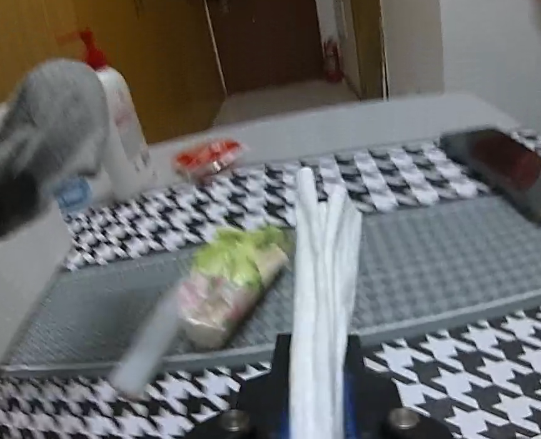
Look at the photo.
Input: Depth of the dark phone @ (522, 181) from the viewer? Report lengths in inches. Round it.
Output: 10
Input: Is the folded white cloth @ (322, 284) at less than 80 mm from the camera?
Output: no
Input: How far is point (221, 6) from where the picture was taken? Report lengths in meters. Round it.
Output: 3.33
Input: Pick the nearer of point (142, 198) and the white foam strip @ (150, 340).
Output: white foam strip @ (150, 340)
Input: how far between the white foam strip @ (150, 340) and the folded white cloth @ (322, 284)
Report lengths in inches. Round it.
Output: 6
